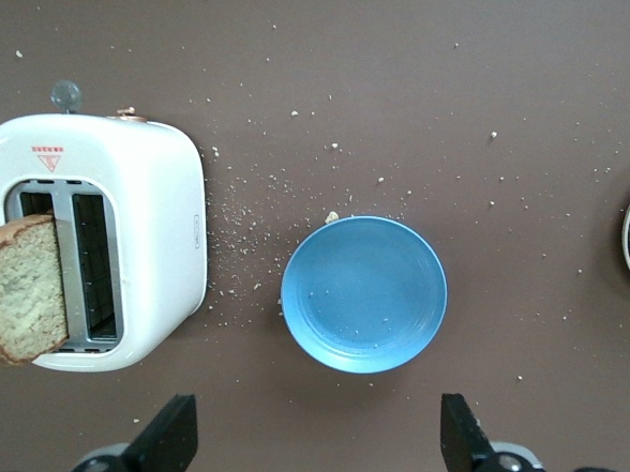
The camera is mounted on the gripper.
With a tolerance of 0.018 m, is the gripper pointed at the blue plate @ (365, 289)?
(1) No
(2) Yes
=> (1)
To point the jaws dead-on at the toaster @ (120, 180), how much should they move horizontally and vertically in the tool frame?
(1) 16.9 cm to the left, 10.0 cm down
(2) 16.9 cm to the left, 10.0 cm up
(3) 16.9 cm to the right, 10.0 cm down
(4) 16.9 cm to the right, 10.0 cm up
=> (2)
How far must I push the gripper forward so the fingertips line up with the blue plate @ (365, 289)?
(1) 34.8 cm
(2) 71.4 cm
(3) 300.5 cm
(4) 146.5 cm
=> (1)
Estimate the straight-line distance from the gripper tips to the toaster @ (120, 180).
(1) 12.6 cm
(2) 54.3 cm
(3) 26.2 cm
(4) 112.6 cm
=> (3)
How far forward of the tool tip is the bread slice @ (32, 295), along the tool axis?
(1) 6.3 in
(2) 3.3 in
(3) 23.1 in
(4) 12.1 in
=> (1)
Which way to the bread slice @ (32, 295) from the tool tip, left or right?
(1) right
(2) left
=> (2)
